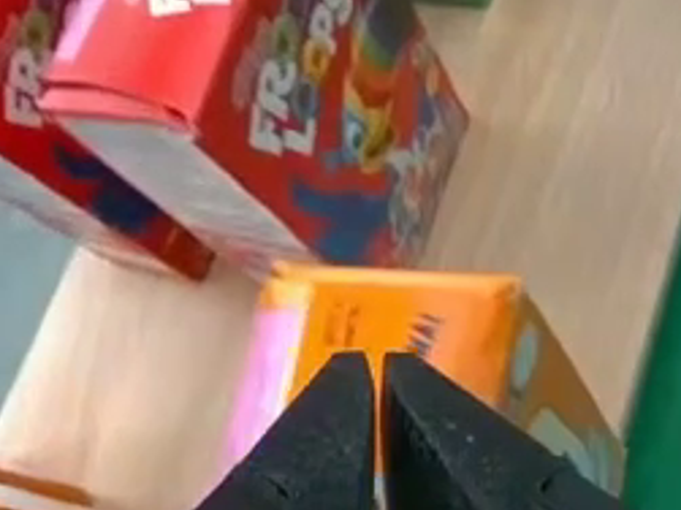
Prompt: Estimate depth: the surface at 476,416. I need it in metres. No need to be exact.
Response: 0.09 m

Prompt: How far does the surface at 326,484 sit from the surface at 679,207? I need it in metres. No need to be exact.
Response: 0.20 m

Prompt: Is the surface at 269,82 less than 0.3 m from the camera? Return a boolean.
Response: true

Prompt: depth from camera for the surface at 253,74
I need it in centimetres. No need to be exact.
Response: 17 cm

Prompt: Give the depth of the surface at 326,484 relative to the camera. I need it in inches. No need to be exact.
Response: 3 in

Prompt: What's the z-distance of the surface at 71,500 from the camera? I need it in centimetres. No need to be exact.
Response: 26 cm

